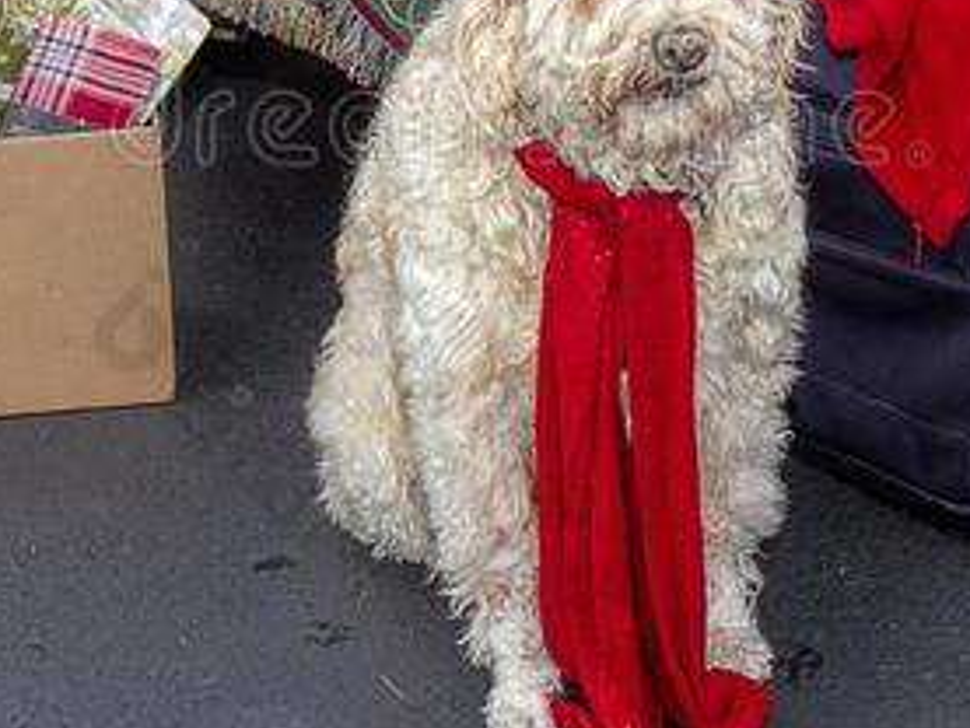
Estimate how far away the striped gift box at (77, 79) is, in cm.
356.8
